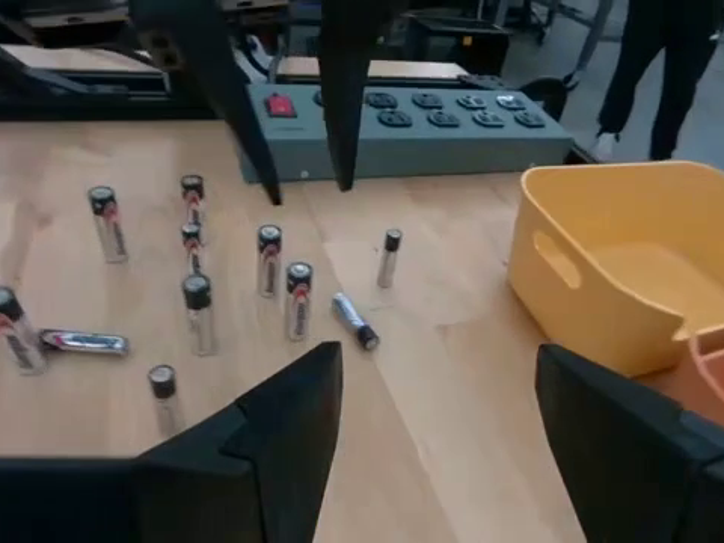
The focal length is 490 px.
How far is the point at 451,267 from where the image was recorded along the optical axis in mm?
359

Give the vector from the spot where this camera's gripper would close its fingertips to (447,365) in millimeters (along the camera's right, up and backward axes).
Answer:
(33, -37, -180)

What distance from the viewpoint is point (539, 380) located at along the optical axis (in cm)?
10.3

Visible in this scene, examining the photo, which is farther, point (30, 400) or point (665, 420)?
point (30, 400)

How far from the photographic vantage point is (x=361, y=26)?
185 mm

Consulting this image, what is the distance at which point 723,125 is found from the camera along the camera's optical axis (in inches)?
121.51

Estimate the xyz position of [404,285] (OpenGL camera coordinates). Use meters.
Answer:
(0.030, -0.010, -0.338)

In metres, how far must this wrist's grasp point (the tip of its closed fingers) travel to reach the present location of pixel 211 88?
0.133

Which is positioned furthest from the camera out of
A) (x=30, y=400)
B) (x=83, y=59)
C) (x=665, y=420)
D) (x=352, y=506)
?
(x=83, y=59)

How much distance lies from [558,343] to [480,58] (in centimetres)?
217.7

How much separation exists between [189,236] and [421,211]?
0.196 m

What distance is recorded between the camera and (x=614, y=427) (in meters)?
0.072

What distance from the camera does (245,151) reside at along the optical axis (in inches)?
7.62

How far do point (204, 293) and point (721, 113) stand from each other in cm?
414.7

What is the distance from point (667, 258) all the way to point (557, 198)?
0.433 ft

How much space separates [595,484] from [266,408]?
5.6 centimetres

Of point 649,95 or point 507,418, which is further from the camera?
point 649,95

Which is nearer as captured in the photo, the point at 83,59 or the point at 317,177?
the point at 317,177

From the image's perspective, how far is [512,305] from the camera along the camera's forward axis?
1.098 ft

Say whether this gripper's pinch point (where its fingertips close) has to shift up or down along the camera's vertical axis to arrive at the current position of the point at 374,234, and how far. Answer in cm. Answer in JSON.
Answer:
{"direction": "up", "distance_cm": 4.7}

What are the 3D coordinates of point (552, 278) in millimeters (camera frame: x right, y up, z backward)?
(115, -4, -287)

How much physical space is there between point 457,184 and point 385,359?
224 mm

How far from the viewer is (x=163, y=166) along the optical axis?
1.350ft

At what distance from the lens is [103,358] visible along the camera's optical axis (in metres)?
0.266

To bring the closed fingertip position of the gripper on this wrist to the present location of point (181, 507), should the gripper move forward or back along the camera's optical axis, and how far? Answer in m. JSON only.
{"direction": "back", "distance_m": 0.066}

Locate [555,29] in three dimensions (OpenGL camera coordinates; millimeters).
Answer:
(1585, 1976, -3876)

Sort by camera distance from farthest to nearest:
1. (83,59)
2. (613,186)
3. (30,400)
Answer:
(83,59), (613,186), (30,400)
